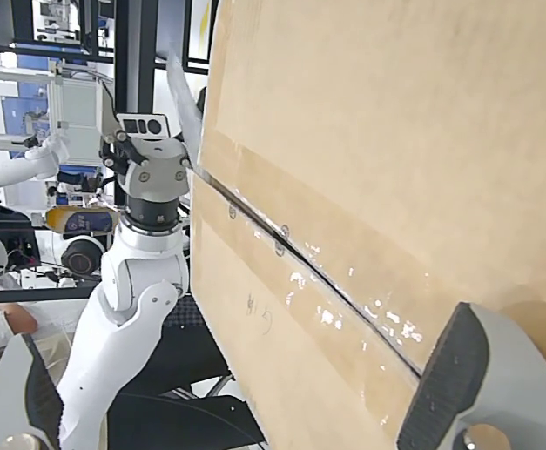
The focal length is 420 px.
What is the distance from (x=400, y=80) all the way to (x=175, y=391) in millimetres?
961

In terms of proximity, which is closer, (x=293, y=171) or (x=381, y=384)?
(x=381, y=384)

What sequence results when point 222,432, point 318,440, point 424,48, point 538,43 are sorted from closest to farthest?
point 538,43
point 424,48
point 318,440
point 222,432

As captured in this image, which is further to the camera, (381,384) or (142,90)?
(142,90)

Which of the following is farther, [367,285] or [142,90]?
[142,90]

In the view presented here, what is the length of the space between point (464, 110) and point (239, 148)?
0.154 metres

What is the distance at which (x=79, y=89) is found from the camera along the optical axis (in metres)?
2.782

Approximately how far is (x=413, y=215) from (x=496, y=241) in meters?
0.030

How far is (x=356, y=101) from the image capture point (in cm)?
16.0

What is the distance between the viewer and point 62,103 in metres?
2.789

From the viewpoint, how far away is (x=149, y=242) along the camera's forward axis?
1.607ft

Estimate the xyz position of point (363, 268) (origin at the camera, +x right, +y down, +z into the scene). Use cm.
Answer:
(3.2, 1.7, 15.2)

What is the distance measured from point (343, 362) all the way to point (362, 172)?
0.242 feet

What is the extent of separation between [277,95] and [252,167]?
4.2cm

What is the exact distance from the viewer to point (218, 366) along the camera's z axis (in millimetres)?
989

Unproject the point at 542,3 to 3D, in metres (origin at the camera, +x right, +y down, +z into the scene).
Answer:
(0.062, -0.050, 0.101)

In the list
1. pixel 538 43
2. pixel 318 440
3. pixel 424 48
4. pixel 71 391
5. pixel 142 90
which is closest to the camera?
pixel 538 43

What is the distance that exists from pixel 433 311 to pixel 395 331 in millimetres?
19

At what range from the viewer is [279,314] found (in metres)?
0.209

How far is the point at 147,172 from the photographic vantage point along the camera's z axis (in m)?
0.445

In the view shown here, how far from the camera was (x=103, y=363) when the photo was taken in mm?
516

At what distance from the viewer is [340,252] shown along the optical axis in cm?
16.5

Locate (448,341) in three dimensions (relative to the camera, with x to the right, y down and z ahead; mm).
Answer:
(39, 27, 91)
